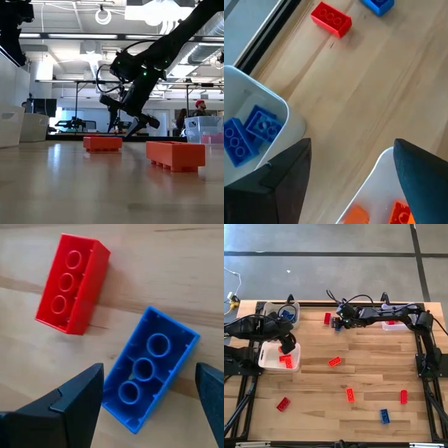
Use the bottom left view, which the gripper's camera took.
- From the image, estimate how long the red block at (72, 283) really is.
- 2.5 inches
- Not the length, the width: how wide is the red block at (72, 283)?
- 1.4 inches
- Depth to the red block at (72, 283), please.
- 5.3 inches
